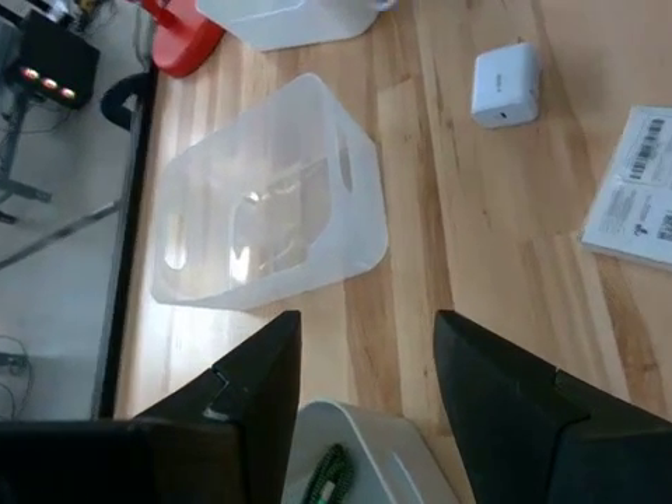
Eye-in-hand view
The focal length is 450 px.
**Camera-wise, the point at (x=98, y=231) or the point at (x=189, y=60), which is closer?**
The point at (x=189, y=60).

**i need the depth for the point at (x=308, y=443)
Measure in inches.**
11.3 inches.

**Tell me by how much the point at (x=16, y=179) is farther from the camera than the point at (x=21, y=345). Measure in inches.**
18.9 inches.

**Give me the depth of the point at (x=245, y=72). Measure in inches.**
21.1 inches.

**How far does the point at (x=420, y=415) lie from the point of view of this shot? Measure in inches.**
11.6 inches.

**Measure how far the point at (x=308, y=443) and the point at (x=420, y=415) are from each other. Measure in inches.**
2.9 inches.

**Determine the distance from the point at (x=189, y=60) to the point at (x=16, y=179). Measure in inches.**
134.8 inches.

